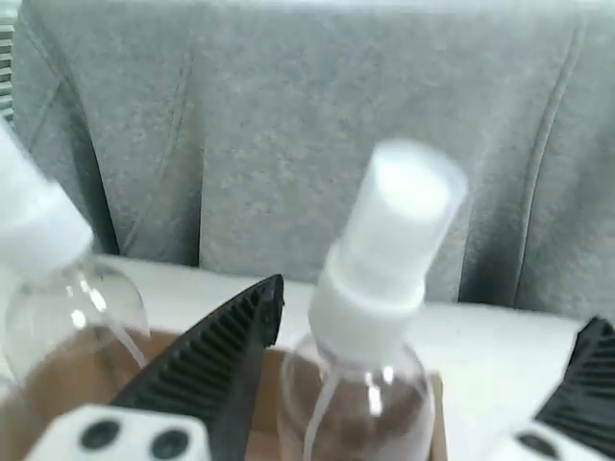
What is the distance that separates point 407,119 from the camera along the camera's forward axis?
233 mm

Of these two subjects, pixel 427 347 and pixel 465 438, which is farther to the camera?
pixel 427 347

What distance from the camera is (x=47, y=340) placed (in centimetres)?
12.5

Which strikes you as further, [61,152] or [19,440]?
[61,152]

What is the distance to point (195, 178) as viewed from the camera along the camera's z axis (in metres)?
0.302

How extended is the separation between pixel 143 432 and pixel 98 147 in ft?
0.991

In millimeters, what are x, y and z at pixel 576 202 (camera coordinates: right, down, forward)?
(151, -17, 253)

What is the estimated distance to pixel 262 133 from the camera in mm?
257

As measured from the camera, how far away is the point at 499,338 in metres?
0.268

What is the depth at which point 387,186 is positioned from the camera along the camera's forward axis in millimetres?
76

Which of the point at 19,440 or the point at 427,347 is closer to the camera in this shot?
the point at 19,440

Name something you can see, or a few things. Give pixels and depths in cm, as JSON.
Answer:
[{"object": "grey fabric backdrop", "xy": [288, 115], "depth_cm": 24.8}]

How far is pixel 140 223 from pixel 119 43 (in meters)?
0.134

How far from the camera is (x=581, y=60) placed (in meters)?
0.217

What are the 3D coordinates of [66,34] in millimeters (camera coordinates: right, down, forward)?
(-165, -130, 287)

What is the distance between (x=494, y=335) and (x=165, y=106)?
0.253 m

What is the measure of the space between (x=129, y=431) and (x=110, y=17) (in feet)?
0.886

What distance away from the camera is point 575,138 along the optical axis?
0.785 feet
